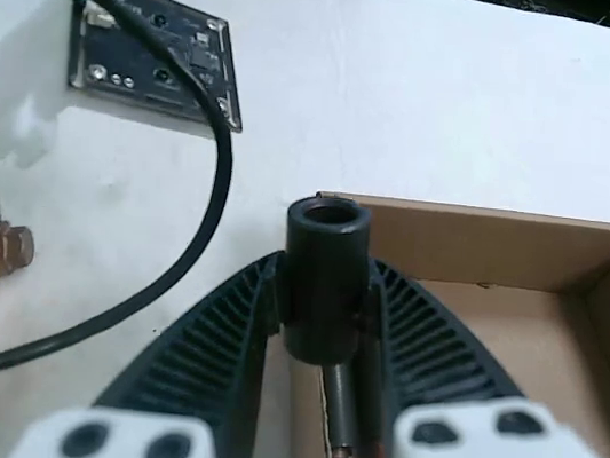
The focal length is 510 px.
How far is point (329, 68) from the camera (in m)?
0.352
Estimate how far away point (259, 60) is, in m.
0.338
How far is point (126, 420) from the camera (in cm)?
7.6
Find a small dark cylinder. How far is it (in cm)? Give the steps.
Position in the image: (323, 283)
Edges: (313, 363), (334, 198)
Size in pixels = √((334 - 313)² + (363 - 198)²) = 166 px
Actual size ≈ 4.3 cm
Distance = focal length · actual size / size in pixels = 510 · 4.3 / 166 = 13.2 cm
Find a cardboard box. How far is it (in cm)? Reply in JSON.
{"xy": [577, 303], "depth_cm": 26.9}
